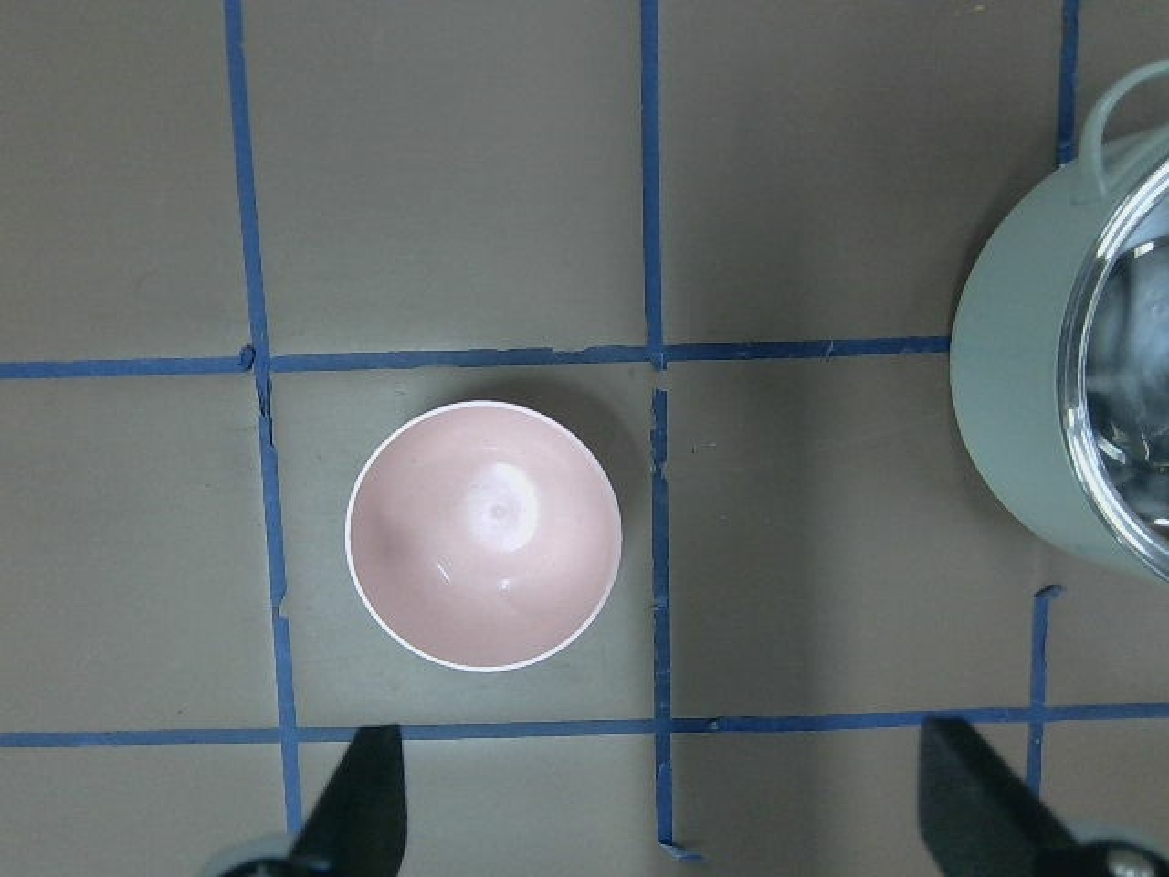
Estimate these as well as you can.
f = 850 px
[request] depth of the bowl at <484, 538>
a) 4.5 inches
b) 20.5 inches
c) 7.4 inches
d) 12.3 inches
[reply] b) 20.5 inches
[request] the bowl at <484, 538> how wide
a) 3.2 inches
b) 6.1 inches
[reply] b) 6.1 inches
